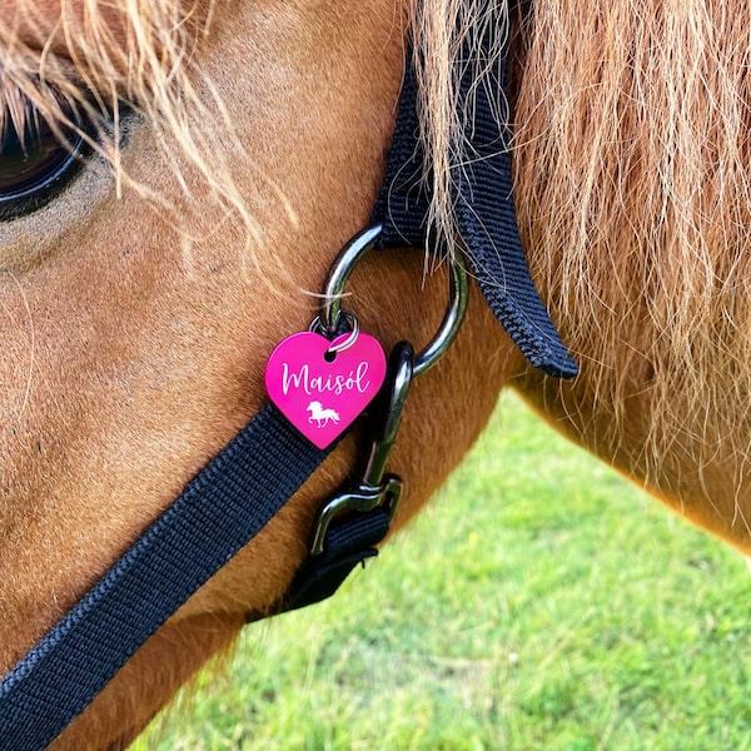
Side to side, the width of the metal halter ring at pixel (341, 284) is about 3.7cm.
The pink heart tag has a width of 3.2cm.
The maximum extent of the clip lever is roughly 6.3cm.
Measured point to point, the metal halter ring at pixel (341, 284) and the pink heart tag at pixel (324, 382) are 2.7cm apart.
